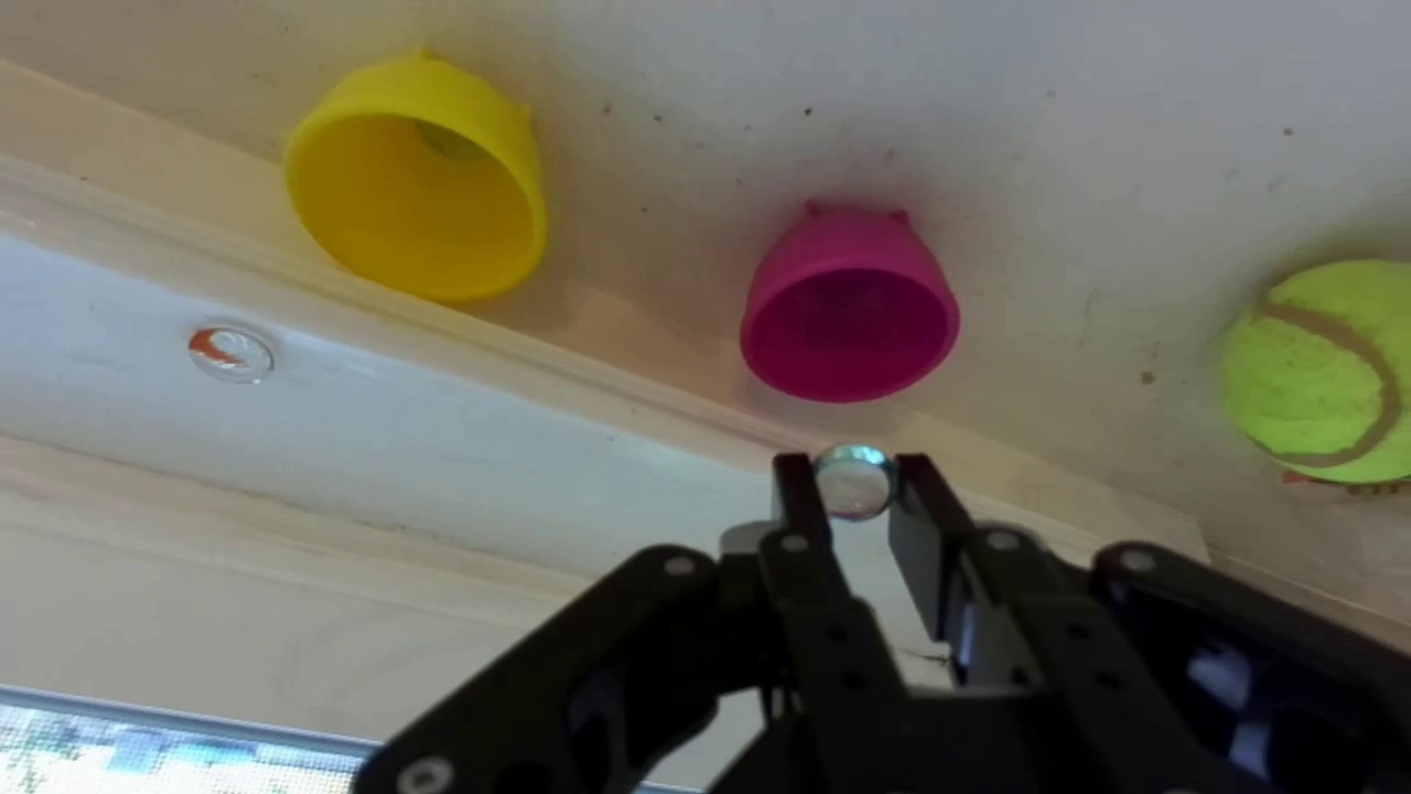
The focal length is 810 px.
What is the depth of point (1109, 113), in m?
0.204
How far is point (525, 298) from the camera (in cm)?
25.0
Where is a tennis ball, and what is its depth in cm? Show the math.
Position in the image: (1315, 367)
Edge pixels: (1316, 268), (1316, 478)
Size in pixels = 478 - 268 = 210 px
Actual size ≈ 5.8 cm
Distance = focal length · actual size / size in pixels = 810 · 5.8 / 210 = 22.4 cm
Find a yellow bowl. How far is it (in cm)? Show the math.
Position in the image: (413, 152)
Edge pixels: (294, 206), (538, 158)
Size in pixels = √((538 - 294)² + (206 - 158)²) = 249 px
Actual size ≈ 5.8 cm
Distance = focal length · actual size / size in pixels = 810 · 5.8 / 249 = 18.9 cm
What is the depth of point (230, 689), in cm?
20.3
